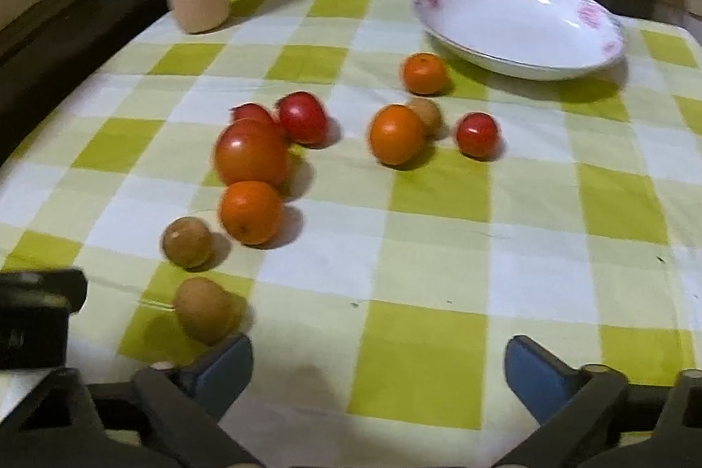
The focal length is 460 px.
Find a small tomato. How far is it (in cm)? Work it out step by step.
Position in the image: (477, 135)
Edges: (477, 112), (477, 159)
Span in the image = 159 - 112 = 47 px
Physical span ≈ 2.9 cm
Distance = focal length × physical span / span in the image = 460 × 2.9 / 47 = 28.4 cm
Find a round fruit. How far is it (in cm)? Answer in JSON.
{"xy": [427, 114], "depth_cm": 27.5}
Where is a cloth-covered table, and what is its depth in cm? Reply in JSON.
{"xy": [496, 238], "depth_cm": 23.9}
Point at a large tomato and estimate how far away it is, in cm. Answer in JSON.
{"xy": [252, 156], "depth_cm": 23.0}
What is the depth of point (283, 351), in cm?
19.8
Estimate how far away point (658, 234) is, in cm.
23.7
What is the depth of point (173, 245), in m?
0.210
